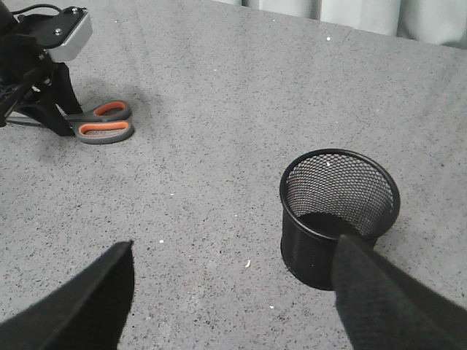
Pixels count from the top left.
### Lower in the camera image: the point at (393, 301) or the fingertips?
the point at (393, 301)

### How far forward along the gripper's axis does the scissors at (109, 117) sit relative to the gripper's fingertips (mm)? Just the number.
366

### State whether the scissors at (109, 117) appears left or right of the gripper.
left

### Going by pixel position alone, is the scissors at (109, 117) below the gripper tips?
no

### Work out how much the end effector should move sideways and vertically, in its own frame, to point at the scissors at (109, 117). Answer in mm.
161 left, 32 down

